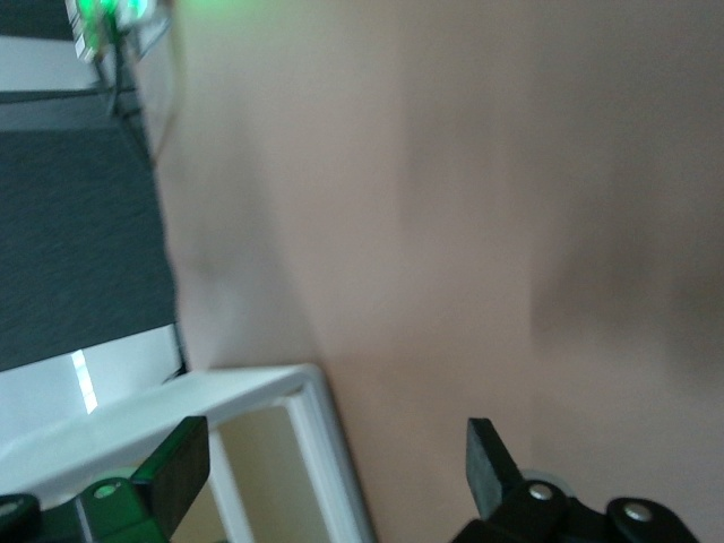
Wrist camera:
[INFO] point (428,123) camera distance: 19.7 cm
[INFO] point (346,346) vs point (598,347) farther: Point (346,346)
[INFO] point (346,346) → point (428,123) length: 16.0 cm
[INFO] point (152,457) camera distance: 12.1 cm
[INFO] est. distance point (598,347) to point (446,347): 7.8 cm
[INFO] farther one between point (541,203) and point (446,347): Point (446,347)
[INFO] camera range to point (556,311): 16.7 cm
